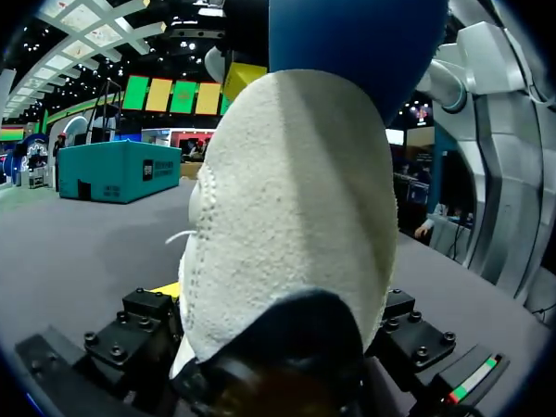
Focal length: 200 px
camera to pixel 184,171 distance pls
2912 millimeters
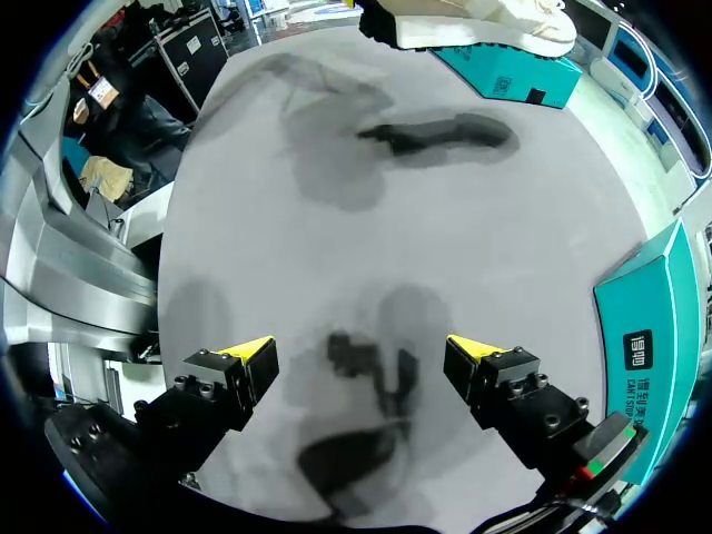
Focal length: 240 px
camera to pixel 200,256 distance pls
264 millimeters
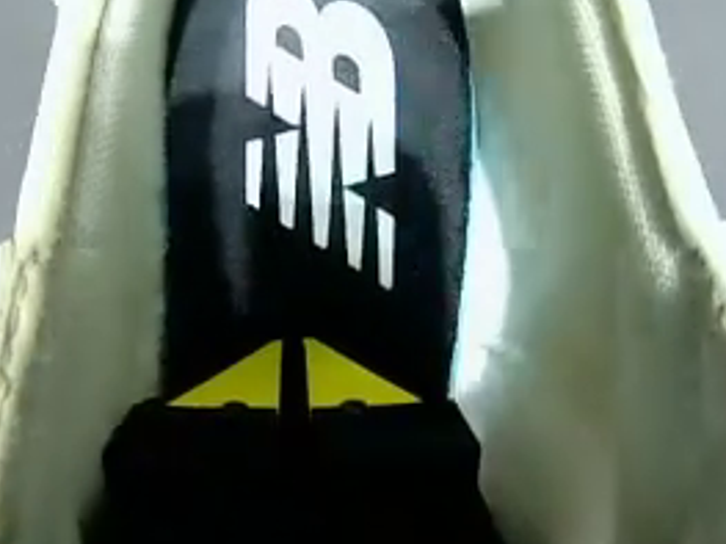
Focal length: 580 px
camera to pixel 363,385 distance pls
92 millimeters
